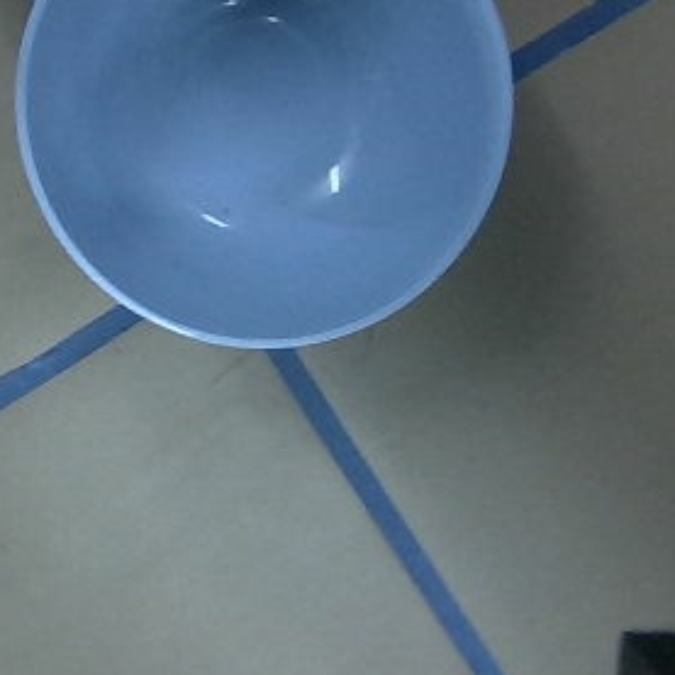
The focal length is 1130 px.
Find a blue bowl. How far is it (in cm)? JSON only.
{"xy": [264, 71], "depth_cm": 39.6}
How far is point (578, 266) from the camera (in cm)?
41.8
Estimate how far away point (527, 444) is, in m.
0.429
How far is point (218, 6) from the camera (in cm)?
39.0
